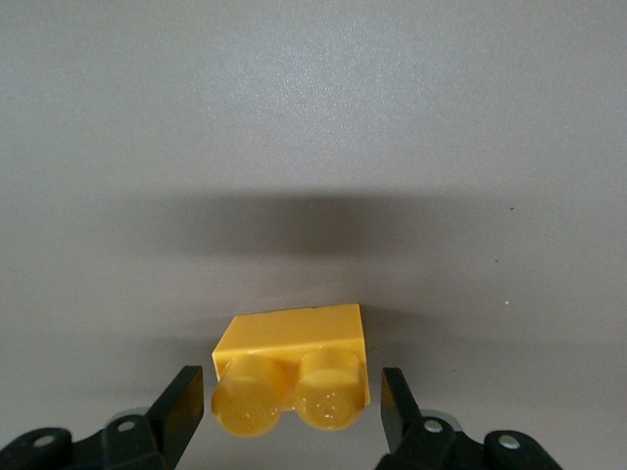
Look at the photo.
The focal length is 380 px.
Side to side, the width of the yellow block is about 5.8 centimetres.
